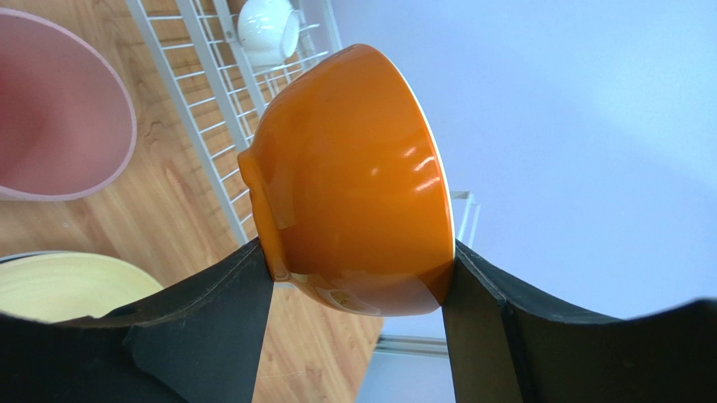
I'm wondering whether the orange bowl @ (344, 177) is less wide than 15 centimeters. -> Yes
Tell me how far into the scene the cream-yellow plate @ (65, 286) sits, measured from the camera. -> ~26.1 centimeters
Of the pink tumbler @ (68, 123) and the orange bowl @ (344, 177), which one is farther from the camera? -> The pink tumbler
